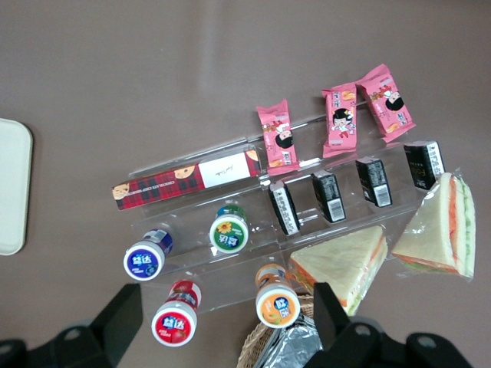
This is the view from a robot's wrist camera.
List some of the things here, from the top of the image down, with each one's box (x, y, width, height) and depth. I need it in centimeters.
- pink snack packet: [356, 64, 59, 79], 49.4 cm
- pink snack packet: [322, 82, 35, 76], 49.5 cm
- pink snack packet: [256, 100, 44, 76], 50.0 cm
- white plastic tray: [0, 118, 32, 137], 55.8 cm
- small black box: [404, 141, 41, 49], 43.8 cm
- red plaid box: [112, 149, 149, 61], 46.5 cm
- small black box: [356, 156, 36, 51], 43.5 cm
- small black box: [311, 169, 35, 54], 43.8 cm
- wrapped sandwich: [392, 172, 84, 106], 36.3 cm
- silver foil package: [269, 180, 31, 55], 44.1 cm
- wrapped sandwich: [290, 226, 97, 90], 38.2 cm
- orange labeled bottle: [255, 264, 45, 64], 36.9 cm
- wicker basket: [237, 294, 76, 74], 57.0 cm
- silver foil package: [254, 314, 68, 54], 57.2 cm

